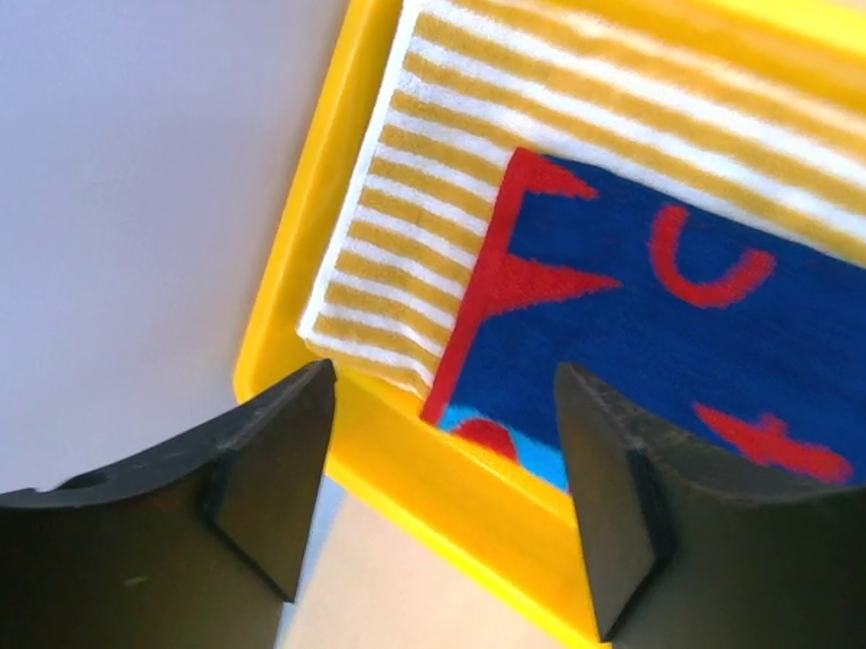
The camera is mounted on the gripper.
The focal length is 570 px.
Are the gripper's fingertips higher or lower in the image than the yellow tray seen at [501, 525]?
In the image, the gripper's fingertips appear higher than the yellow tray seen at [501, 525].
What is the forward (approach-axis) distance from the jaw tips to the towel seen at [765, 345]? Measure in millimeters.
About 43 mm.
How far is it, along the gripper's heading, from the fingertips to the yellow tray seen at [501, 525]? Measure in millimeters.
Still 6 mm.
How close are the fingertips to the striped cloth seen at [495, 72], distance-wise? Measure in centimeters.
The fingertips are 14.4 cm from the striped cloth seen at [495, 72].
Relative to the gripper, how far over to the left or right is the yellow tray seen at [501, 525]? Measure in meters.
0.022 m right or so.
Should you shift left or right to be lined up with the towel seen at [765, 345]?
I'm going with right.
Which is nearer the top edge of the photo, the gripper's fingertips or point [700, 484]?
The gripper's fingertips are closer to the top edge than point [700, 484].
